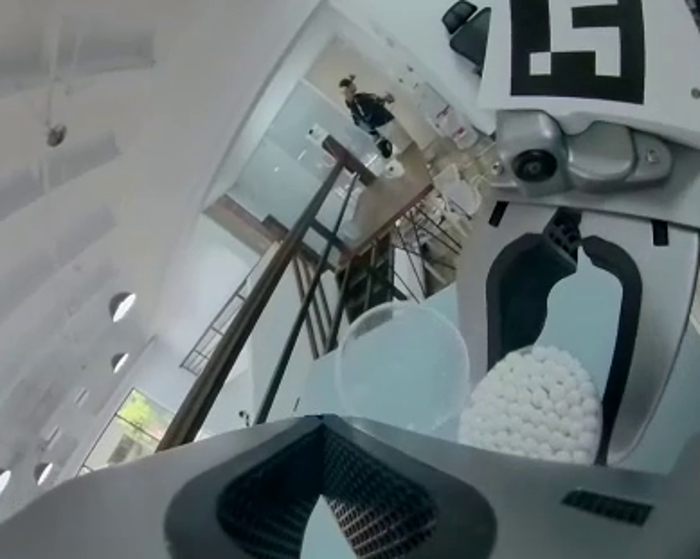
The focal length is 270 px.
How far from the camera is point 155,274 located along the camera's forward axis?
4.334 metres

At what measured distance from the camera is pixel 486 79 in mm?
100

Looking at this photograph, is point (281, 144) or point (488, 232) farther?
point (281, 144)

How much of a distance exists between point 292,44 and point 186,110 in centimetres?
151.9

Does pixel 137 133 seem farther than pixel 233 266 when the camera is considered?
No

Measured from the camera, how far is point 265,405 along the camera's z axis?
834 millimetres

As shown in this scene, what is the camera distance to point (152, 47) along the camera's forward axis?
2.107 metres

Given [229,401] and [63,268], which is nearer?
[63,268]

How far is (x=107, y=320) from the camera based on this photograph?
172.43 inches

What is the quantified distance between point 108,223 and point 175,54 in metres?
2.956

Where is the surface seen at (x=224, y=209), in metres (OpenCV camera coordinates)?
(-2.285, -1.301, 4.550)

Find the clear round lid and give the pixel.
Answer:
(398,365)

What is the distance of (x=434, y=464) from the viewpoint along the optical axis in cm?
6.6

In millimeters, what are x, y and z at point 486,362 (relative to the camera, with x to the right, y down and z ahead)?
(67, 40, 125)

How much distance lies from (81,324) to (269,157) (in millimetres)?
4820

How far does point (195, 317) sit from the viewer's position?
5.164 metres

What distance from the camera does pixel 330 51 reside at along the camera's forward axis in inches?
137.61

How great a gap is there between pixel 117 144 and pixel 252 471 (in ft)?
15.307
